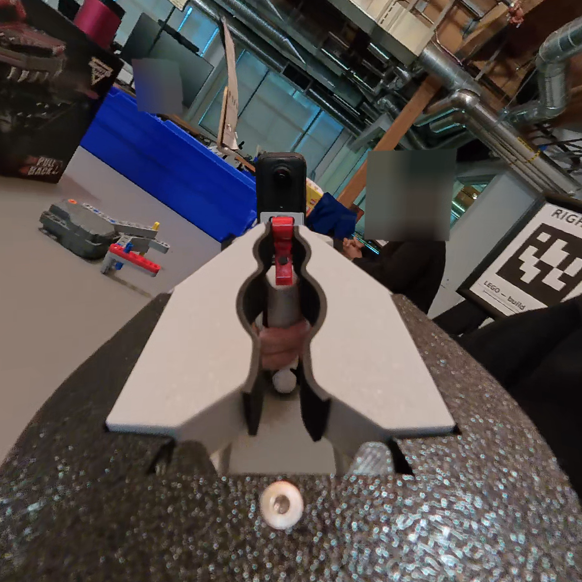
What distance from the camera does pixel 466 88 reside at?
3.24 meters

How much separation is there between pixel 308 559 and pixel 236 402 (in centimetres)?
2.9

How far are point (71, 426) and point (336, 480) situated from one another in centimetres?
4.8

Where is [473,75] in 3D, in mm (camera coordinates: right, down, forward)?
(1983, -2362, 3696)

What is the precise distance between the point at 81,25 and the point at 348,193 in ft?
12.58

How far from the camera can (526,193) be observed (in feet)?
13.15

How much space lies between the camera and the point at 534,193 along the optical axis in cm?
400.3

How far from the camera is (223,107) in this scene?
1.21m

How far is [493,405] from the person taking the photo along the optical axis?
71mm

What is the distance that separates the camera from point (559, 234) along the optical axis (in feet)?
2.53

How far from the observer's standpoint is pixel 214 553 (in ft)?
0.16

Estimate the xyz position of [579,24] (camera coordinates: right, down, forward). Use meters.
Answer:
(1.797, -1.669, 2.101)

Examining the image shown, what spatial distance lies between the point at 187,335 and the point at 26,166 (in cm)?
33.1

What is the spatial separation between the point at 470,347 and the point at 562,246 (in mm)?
515

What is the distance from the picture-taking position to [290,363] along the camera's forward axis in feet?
0.92

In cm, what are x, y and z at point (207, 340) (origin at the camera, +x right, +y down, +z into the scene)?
(-2.0, 1.1, 8.3)

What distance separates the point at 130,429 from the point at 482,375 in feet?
0.23

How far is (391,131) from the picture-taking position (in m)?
4.04
